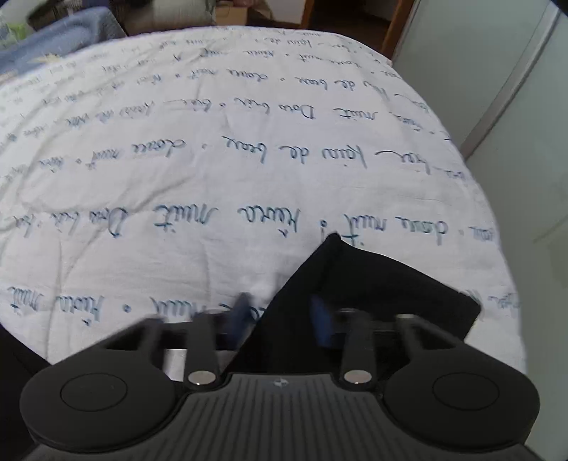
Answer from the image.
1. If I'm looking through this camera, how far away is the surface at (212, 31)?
Approx. 30.3 centimeters.
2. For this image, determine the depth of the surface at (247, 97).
Approx. 21.8 centimeters.
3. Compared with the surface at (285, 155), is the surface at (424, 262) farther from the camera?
No.
